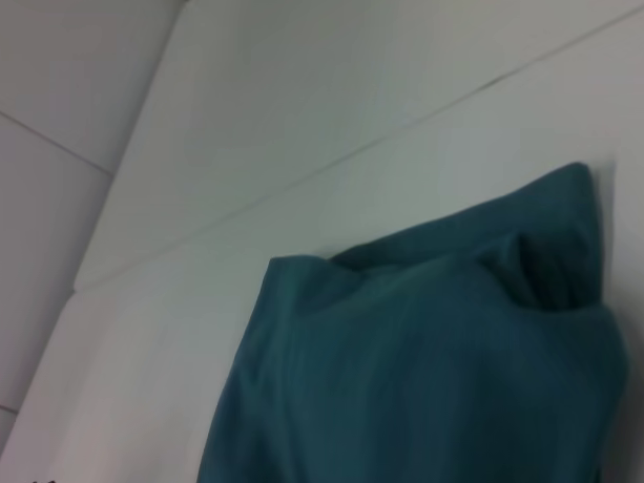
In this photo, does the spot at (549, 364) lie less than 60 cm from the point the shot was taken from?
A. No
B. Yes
B.
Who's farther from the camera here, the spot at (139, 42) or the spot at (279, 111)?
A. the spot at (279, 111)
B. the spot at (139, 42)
B.
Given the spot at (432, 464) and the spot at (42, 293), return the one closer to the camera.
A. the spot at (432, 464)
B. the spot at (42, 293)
A.
